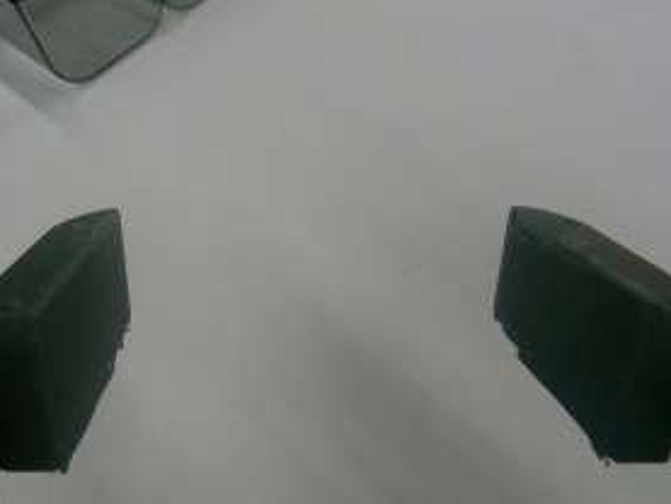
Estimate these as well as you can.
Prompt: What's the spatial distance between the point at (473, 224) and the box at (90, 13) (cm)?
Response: 16.9

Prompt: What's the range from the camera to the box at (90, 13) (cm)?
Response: 20.0

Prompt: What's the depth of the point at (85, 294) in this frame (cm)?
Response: 7.6

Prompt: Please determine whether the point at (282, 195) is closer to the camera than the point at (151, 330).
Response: no

